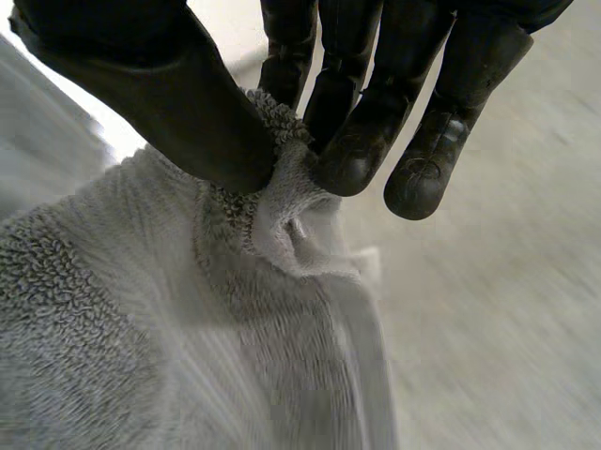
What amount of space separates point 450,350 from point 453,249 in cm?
14.3

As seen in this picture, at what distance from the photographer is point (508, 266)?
51.2 cm

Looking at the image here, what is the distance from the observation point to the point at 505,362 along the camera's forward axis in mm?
479

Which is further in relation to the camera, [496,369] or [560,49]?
[560,49]

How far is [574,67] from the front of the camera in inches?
21.97

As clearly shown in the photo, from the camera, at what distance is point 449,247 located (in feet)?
1.811

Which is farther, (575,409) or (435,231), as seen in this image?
(435,231)

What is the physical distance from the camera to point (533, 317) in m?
0.481

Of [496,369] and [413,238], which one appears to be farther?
[413,238]

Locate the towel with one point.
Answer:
[142, 328]

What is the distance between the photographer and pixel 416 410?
50.3cm

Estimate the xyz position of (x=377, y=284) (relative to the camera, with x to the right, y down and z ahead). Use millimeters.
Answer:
(126, 98, 578)

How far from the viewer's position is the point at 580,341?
0.454 metres

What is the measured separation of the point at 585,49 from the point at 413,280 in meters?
0.441

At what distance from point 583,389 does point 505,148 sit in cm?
33.8

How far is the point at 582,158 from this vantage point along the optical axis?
0.515 metres

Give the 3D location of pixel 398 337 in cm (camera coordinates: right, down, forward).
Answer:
(14.9, 17.1, 54.1)

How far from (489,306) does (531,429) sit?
0.152 meters
